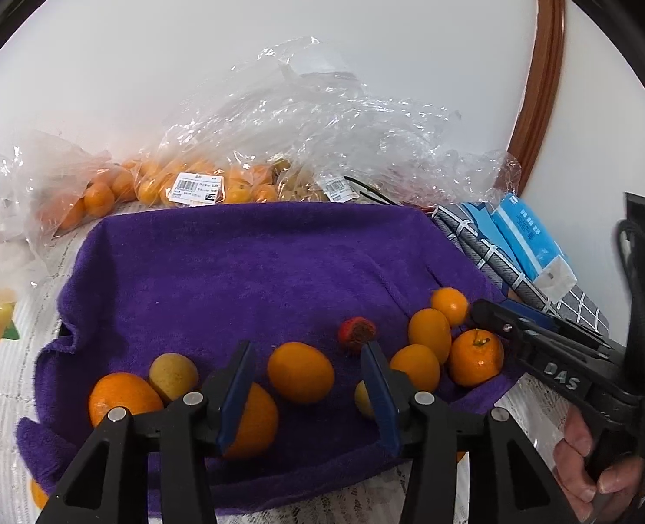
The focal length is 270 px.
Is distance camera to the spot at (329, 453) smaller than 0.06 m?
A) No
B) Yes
A
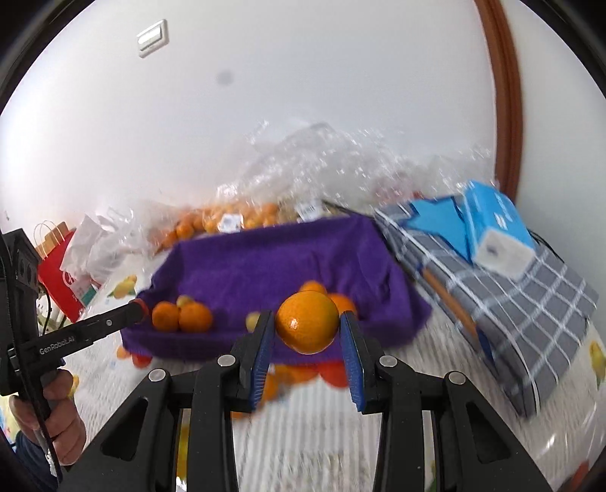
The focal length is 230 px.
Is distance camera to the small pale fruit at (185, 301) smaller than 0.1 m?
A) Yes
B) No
B
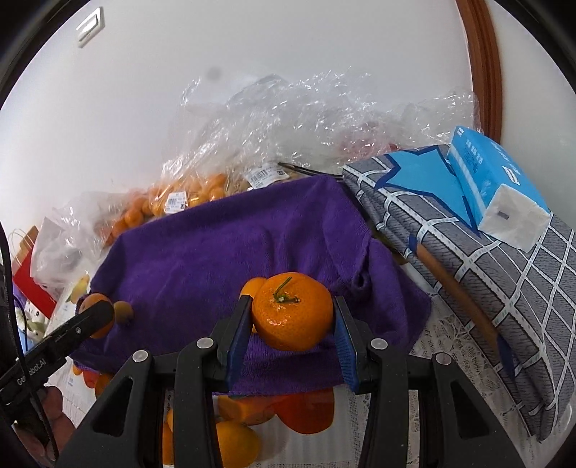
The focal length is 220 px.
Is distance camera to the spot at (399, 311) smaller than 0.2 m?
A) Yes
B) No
A
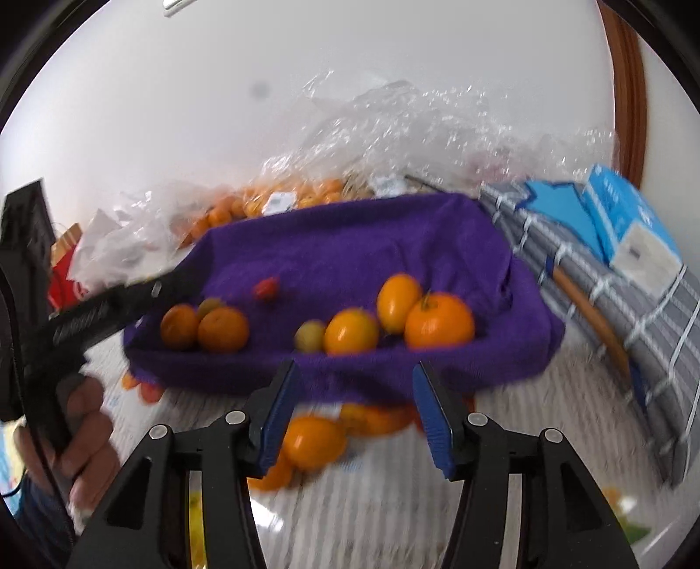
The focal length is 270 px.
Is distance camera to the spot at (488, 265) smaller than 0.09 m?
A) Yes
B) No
B
